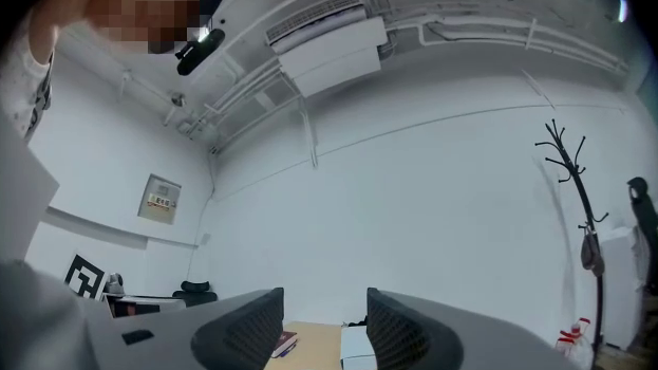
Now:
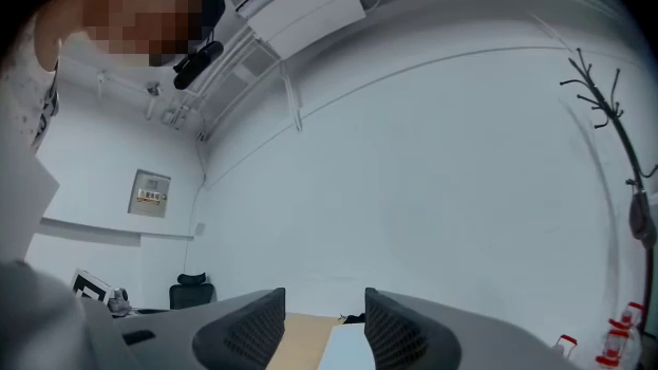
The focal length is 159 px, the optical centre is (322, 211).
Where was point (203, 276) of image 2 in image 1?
[206, 284]
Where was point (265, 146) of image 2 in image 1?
[281, 174]
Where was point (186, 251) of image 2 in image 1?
[190, 258]
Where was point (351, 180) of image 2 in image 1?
[357, 216]
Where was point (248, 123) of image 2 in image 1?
[264, 147]
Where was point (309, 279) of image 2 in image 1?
[318, 293]
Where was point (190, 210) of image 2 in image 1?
[197, 220]
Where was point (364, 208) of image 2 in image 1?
[366, 240]
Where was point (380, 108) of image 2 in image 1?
[384, 159]
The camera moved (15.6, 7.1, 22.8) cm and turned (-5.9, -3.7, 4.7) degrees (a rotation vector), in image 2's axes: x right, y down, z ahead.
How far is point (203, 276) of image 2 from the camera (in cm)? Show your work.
Same point in image 1: (206, 284)
Lens distortion: too large to triangulate
Estimated depth ≈ 148.0 cm
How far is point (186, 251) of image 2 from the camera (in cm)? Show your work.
Same point in image 1: (190, 258)
Lens distortion: too large to triangulate
Estimated depth ≈ 159.5 cm
